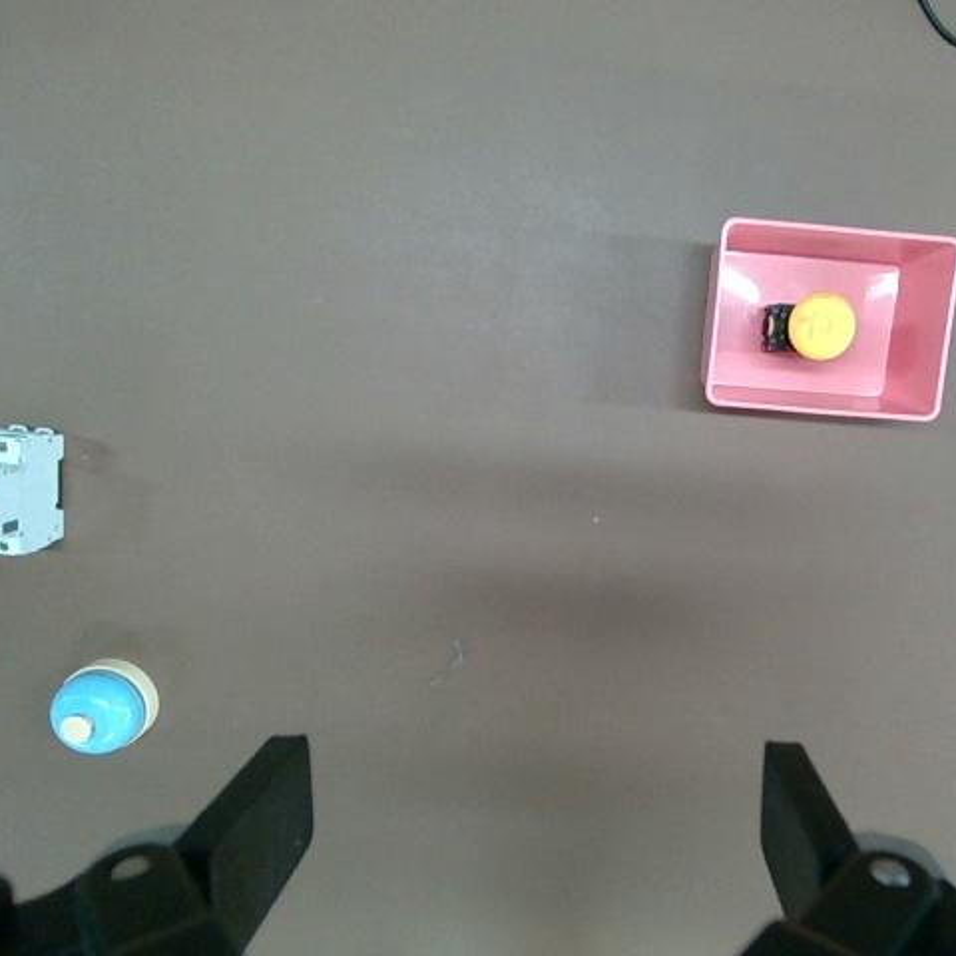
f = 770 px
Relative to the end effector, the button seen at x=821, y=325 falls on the right.
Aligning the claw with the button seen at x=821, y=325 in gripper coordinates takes 14.4 cm to the right and 11.6 cm up.
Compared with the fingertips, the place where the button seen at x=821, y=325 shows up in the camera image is higher.
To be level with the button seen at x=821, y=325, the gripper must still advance 29.4 cm.
